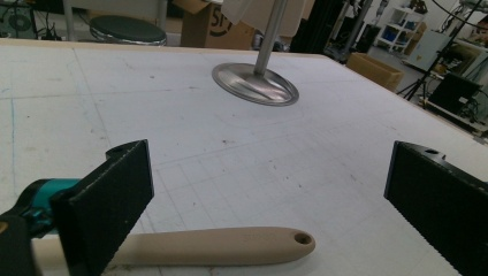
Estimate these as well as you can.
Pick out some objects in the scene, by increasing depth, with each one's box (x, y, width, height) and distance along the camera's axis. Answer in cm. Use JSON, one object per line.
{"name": "beige handled utensil", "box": [32, 227, 283, 41], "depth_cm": 16.1}
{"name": "round metal stand", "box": [213, 0, 86, 106], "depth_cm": 39.7}
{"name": "green round stool", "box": [90, 15, 77, 31], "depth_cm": 103.4}
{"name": "brown cardboard box", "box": [173, 0, 81, 49], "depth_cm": 165.4}
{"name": "black tripod", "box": [397, 0, 86, 108], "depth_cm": 189.3}
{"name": "brown cardboard box", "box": [346, 53, 58, 39], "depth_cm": 204.0}

